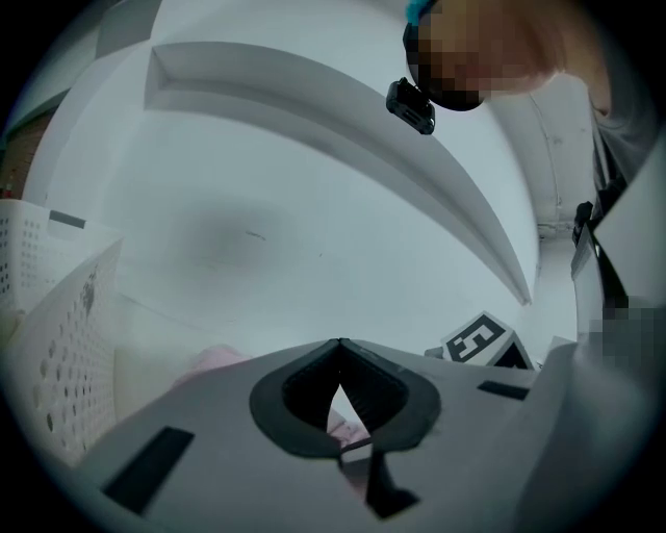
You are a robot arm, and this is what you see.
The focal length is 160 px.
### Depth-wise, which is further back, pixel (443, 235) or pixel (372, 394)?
pixel (443, 235)

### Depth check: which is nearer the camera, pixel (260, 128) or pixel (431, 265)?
pixel (260, 128)

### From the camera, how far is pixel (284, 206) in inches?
approximately 15in

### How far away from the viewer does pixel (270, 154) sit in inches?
approximately 14in

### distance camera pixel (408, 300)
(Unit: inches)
approximately 22in

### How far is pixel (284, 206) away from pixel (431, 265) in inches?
approximately 23in

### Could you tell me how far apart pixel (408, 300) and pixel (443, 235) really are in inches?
approximately 13in

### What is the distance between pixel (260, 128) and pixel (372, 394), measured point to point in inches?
approximately 22in

